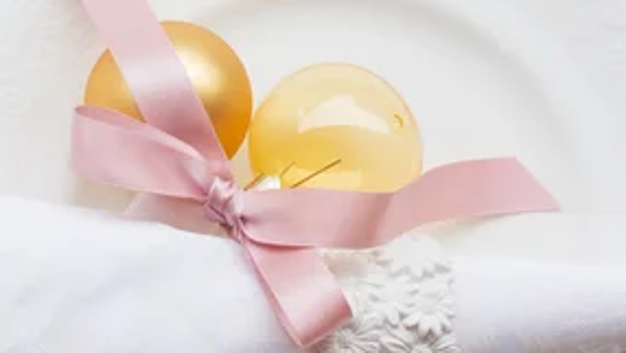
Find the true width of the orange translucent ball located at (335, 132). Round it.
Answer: About 2 inches
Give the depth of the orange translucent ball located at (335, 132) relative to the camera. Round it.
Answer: About 27 inches
